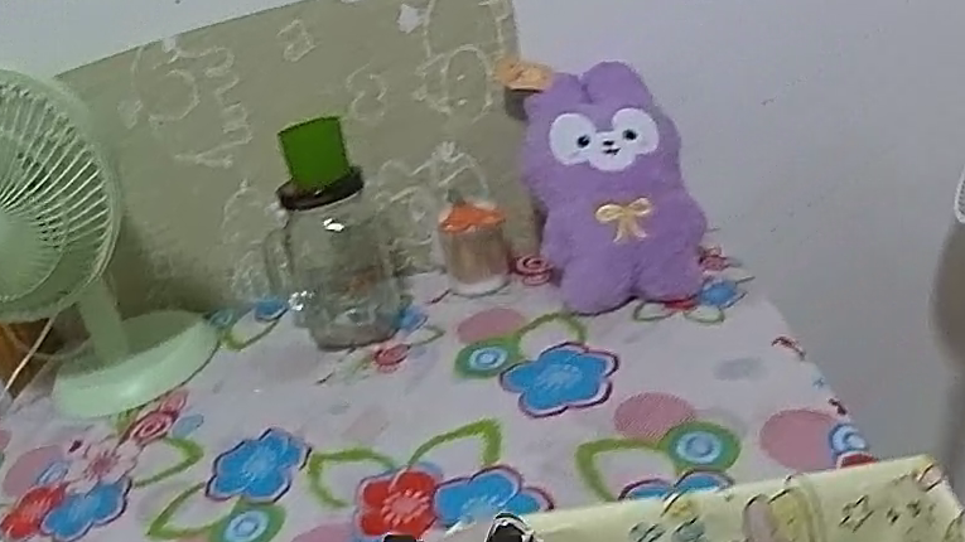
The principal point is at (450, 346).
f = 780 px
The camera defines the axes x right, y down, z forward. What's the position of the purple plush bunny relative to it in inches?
(5.6, -4.4, 23.8)
